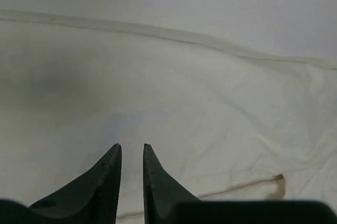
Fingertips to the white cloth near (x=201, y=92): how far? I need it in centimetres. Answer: 9.8 centimetres
